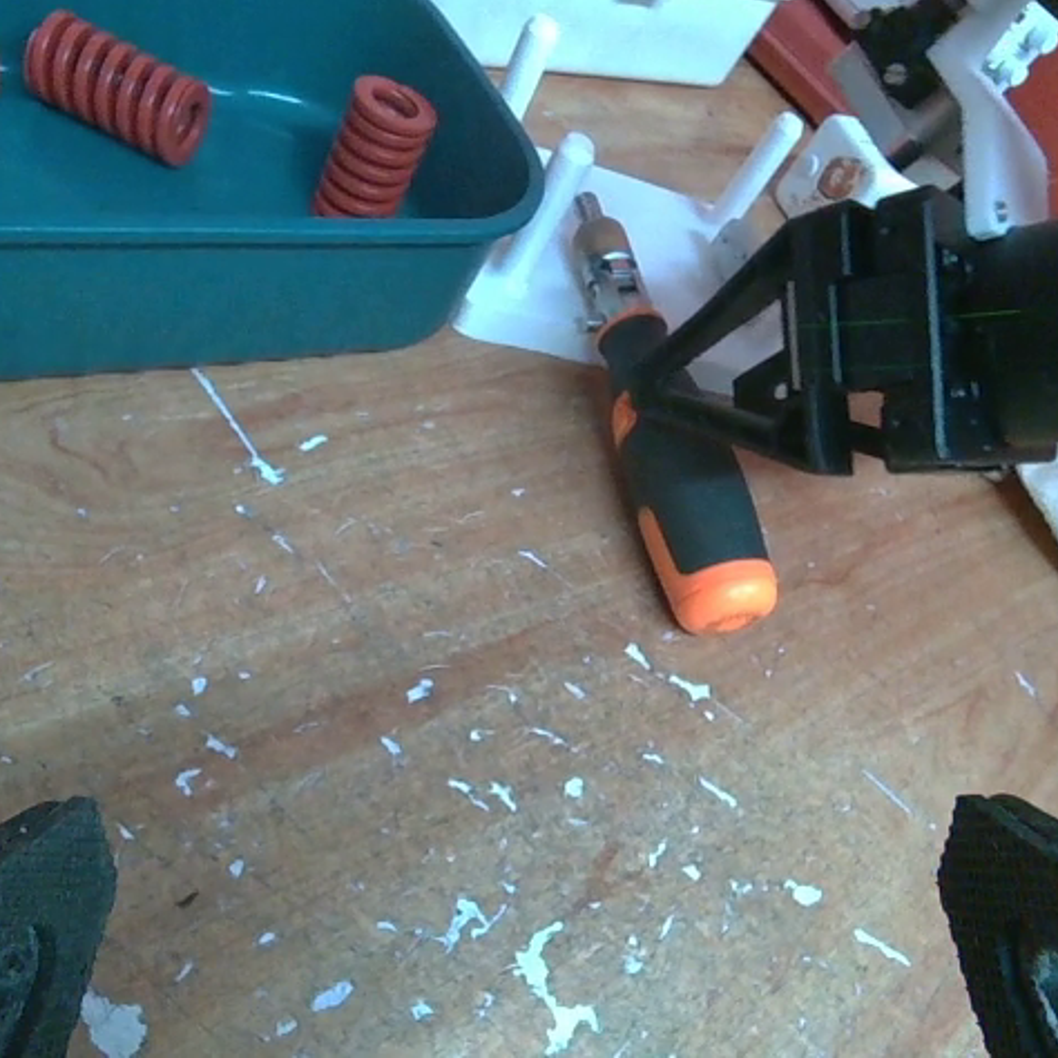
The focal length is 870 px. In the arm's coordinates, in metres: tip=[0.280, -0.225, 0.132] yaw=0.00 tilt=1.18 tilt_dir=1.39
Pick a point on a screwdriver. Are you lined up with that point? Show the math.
Screwdriver: at (693, 505)
Where the gripper would land if lowered straight down: (302, 1029)
Gap right in the picture ≈ 0.093 m
Gap up in the picture ≈ 0.147 m
Picture right, in the arm's axes = (cos(yaw), sin(yaw)) = (cos(0.00), sin(0.00)) = (1.000, 0.000)
Picture up, in the arm's axes = (-sin(yaw), cos(yaw)) = (0.000, 1.000)
Move = gap right × picture right + gap up × picture up = 0.093 × (1.000, 0.000) + 0.147 × (0.000, 1.000) = (0.093, 0.147) m
Target = tip + move = (0.280, -0.225) + (0.093, 0.147) = (0.373, -0.078) m
Distance to move = √(0.093² + 0.147²) = 0.174 m
Lined up (within 0.02 m)? 0.174 ≥ 0.02, so no
